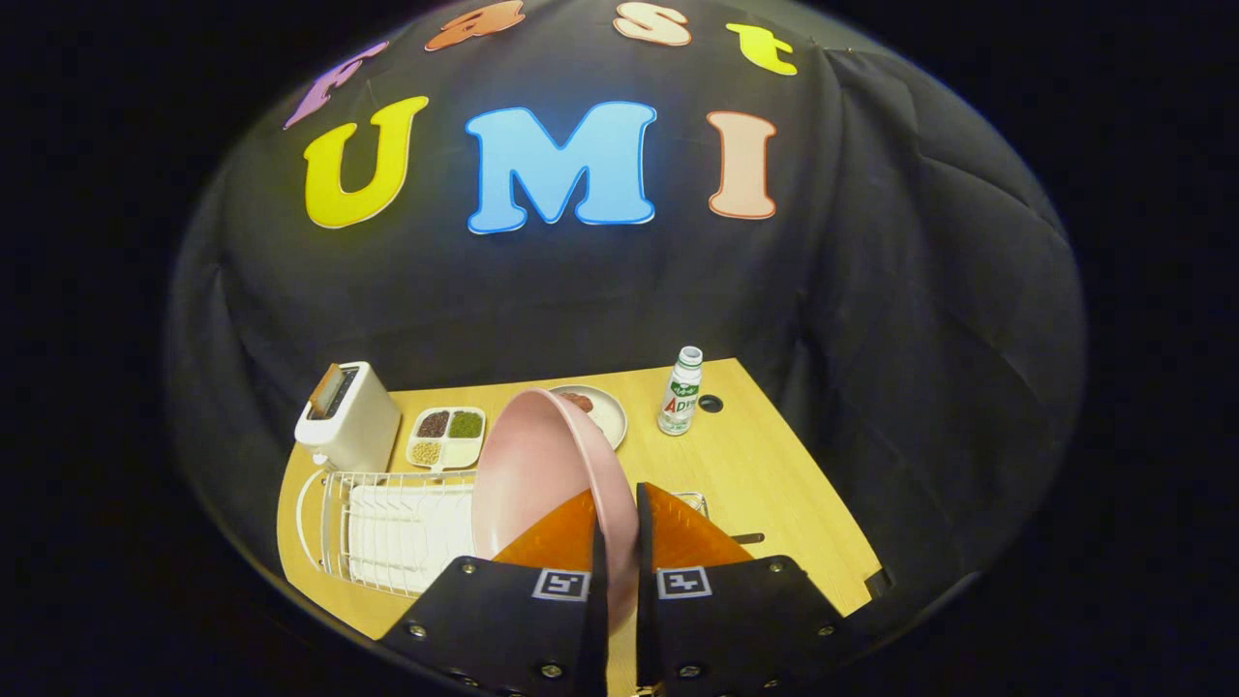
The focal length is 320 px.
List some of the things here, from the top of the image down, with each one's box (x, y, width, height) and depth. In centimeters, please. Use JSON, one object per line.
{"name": "blue letter", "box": [466, 102, 190, 132], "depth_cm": 43.8}
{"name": "orange letter", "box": [707, 111, 69, 109], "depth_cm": 54.7}
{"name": "white bottle", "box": [657, 346, 46, 90], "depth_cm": 52.6}
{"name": "white plate", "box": [549, 384, 78, 65], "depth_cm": 61.3}
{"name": "white divided food tray", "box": [406, 407, 80, 65], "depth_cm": 48.1}

